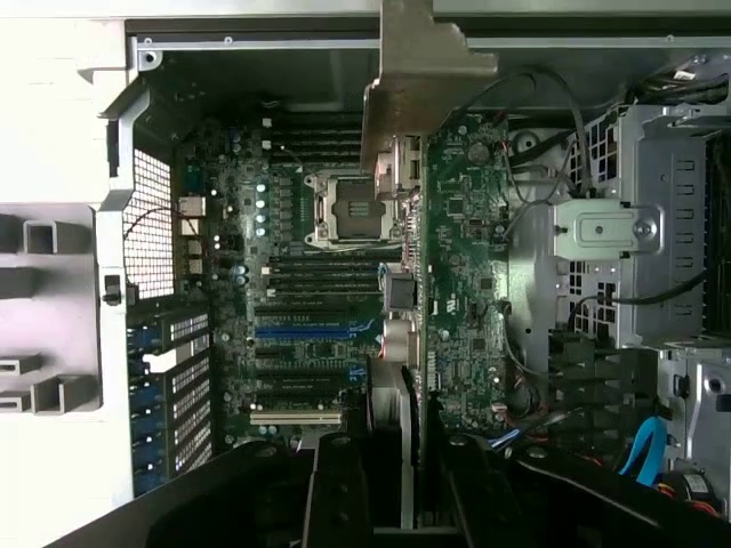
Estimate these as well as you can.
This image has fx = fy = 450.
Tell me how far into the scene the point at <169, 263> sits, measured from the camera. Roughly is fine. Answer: 387 mm
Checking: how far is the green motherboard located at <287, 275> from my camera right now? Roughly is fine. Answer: 426 mm
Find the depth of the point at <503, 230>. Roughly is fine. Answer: 429 mm
